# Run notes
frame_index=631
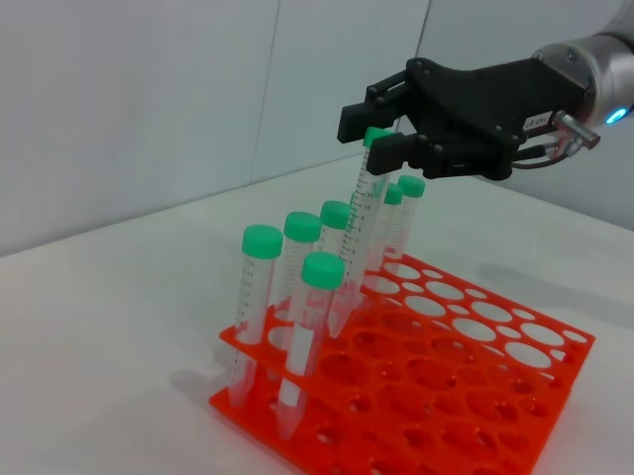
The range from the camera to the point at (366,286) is 43cm.
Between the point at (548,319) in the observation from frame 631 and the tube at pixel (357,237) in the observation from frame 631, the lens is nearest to the tube at pixel (357,237) in the observation from frame 631.
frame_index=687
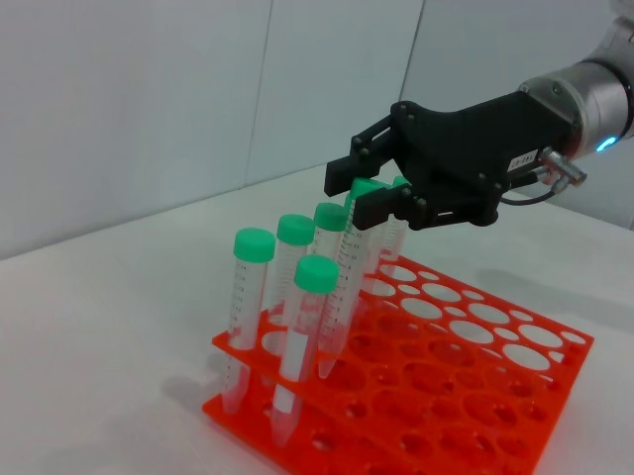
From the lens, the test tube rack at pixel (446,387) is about 34cm away.
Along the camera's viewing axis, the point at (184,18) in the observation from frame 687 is 54cm out.
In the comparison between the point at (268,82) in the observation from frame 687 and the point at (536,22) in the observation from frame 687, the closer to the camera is the point at (268,82) in the observation from frame 687.
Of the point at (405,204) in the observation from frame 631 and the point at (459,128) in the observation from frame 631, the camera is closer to the point at (459,128) in the observation from frame 631.
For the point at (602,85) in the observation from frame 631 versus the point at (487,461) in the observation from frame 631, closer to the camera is the point at (487,461) in the observation from frame 631.
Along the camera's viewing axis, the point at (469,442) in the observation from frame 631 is 31cm out.
